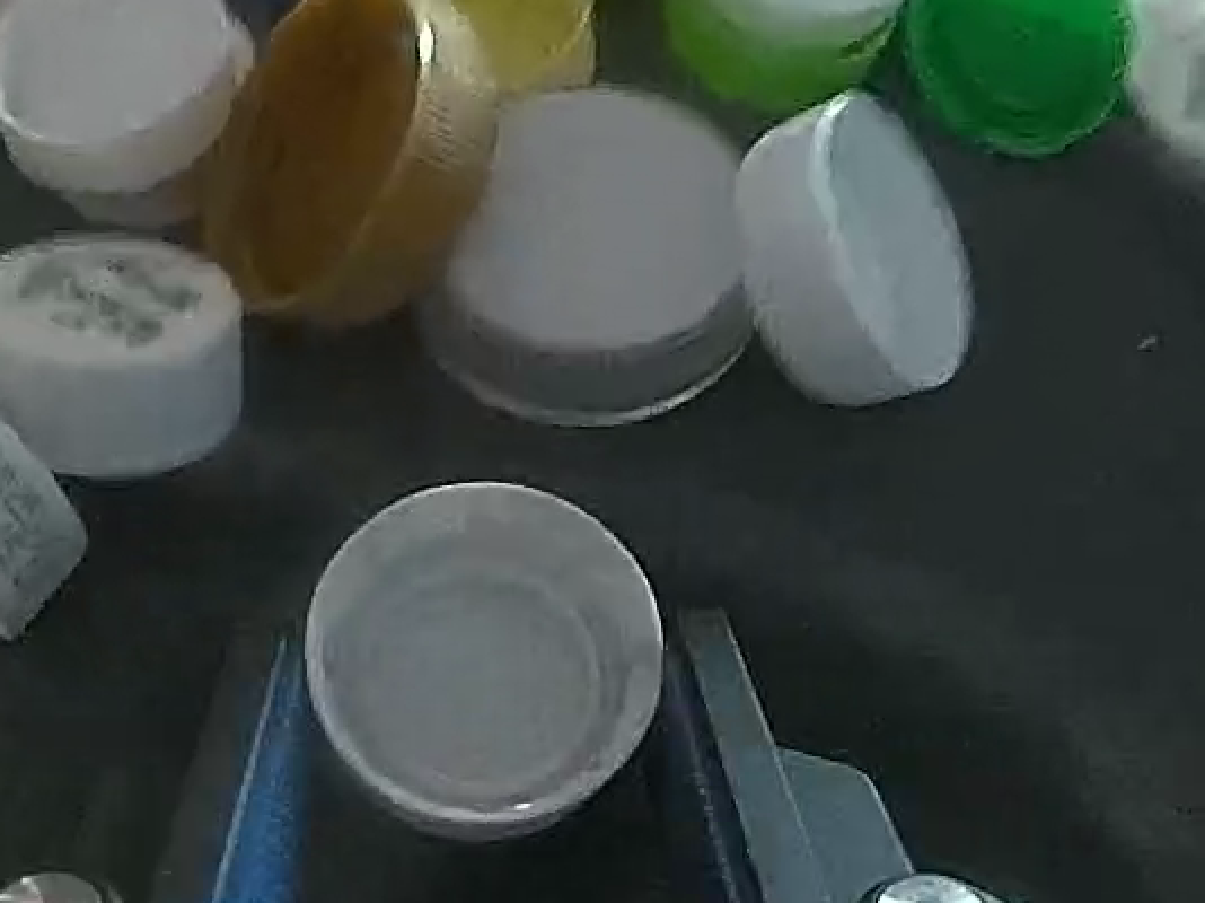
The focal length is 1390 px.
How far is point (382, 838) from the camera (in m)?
0.119
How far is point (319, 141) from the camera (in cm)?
14.9
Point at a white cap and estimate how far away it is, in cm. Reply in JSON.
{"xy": [484, 687], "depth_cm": 11.0}
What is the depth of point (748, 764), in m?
0.092
